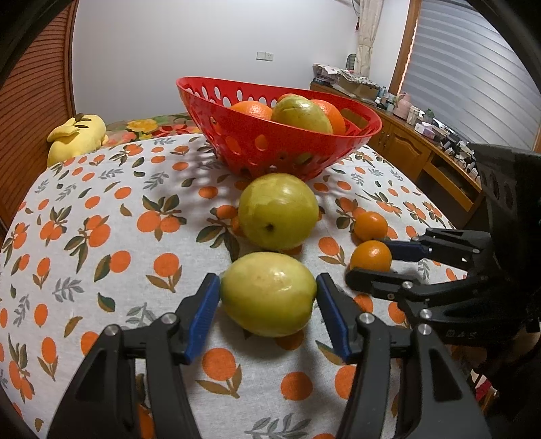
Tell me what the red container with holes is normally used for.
It is normally used for draining or holding food such as fruit.
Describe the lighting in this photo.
Bright, even indoor lighting
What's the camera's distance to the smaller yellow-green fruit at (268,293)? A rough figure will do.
10 cm.
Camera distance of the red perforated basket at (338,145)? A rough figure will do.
16 cm.
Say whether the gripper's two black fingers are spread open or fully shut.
Spread open, around a fruit
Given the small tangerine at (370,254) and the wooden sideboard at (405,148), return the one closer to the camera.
The small tangerine.
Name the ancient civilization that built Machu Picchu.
The Inca civilization built Machu Picchu.
